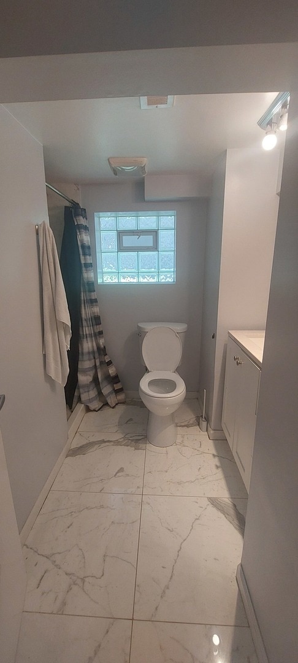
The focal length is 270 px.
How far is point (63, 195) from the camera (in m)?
1.964
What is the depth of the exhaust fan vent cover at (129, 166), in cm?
174.4
